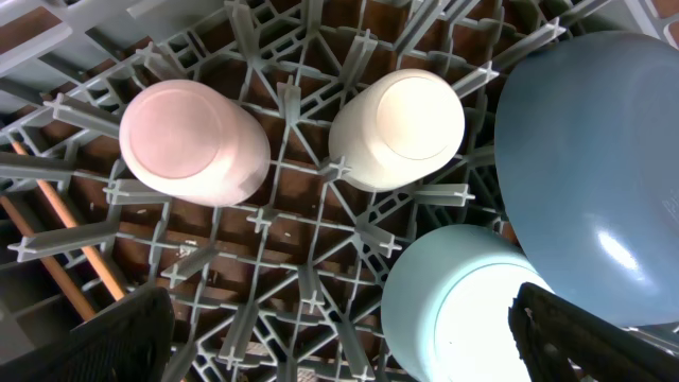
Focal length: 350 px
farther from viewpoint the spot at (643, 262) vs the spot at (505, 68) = spot at (505, 68)
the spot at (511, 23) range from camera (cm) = 29
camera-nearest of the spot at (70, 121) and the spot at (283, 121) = spot at (70, 121)
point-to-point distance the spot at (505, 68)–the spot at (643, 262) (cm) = 16
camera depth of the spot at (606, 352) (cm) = 6
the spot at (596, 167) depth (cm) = 18
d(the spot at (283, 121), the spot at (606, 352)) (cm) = 24
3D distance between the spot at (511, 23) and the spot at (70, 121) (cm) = 33
